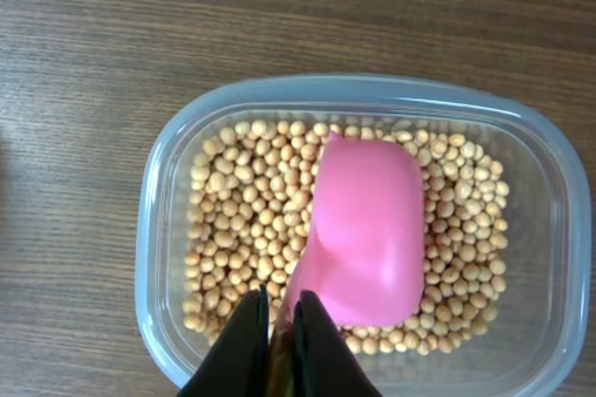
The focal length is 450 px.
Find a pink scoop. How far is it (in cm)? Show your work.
Location: (360, 265)
Endpoints: (312, 220), (424, 248)
Size in pixels = sqrt((424 - 312)^2 + (248 - 220)^2) = 115 px
Physical size ≈ 4.3 cm
Distance = focal length * physical size / size in pixels = 450 * 4.3 / 115 = 16.8 cm
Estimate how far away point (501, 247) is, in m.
0.191
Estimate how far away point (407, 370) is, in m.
0.176
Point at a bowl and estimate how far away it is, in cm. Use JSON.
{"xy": [515, 361], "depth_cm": 16.6}
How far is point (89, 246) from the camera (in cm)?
22.4
